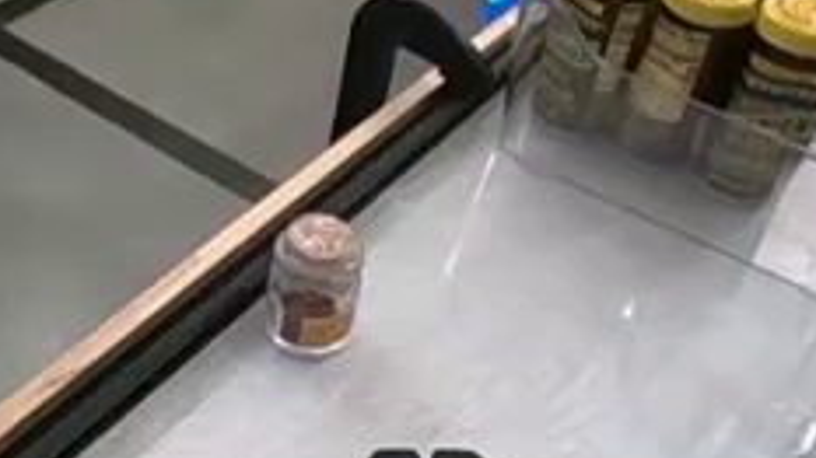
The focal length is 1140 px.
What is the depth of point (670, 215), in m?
0.624
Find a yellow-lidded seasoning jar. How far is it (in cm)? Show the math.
Location: (698, 33)
Opposite edges: (645, 47), (732, 75)
Apparent size = √((732 - 645)² + (75 - 47)²) = 91 px
Real size ≈ 4.9 cm
Depth = focal length × real size / apparent size = 1140 × 4.9 / 91 = 61.4 cm
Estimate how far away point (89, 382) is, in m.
0.492
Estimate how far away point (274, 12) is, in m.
2.374
